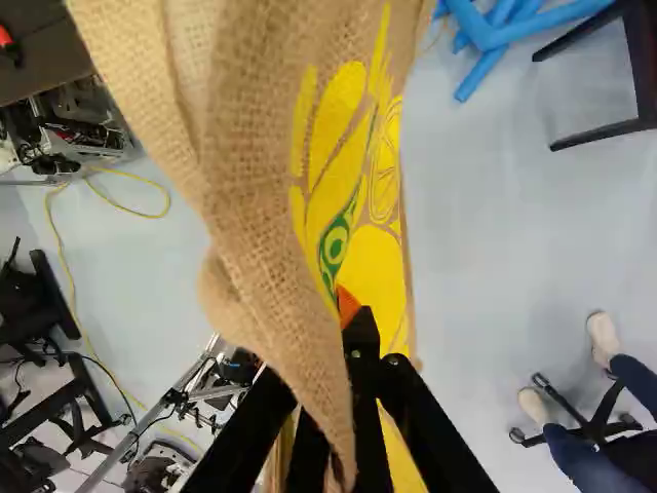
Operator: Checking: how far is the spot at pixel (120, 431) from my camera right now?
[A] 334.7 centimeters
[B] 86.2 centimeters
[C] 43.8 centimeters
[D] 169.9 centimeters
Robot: D
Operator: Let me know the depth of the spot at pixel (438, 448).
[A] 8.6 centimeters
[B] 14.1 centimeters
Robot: A
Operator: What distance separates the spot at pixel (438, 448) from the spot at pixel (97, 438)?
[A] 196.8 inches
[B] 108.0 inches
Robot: B
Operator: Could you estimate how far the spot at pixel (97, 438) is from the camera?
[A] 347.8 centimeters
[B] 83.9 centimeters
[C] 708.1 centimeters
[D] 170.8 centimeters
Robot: D
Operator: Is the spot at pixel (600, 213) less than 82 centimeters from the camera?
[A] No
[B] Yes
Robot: A
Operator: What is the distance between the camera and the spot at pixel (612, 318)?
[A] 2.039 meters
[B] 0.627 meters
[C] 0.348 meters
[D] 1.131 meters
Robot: D
